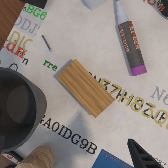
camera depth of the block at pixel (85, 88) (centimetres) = 24
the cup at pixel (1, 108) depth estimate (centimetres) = 26
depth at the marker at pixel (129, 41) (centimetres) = 25
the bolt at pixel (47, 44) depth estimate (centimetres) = 27
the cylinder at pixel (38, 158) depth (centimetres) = 22
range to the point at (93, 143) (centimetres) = 27
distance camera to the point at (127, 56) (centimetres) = 26
